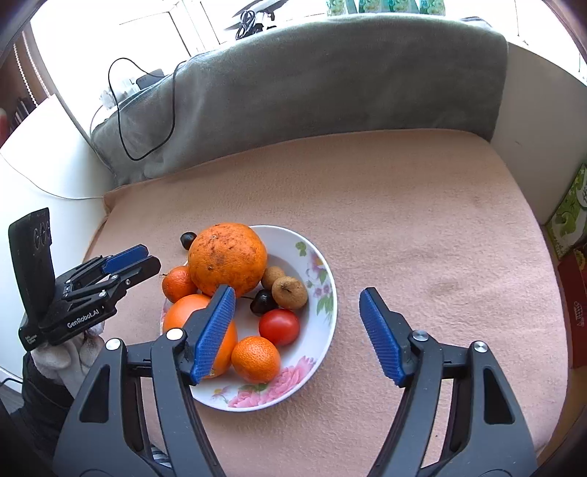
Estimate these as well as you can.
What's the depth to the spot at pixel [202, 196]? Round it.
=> Close to 0.34 meters.
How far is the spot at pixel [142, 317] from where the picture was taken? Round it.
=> Its depth is about 0.24 meters.
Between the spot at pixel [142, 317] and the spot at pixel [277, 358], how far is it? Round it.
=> My estimate is 0.22 meters.
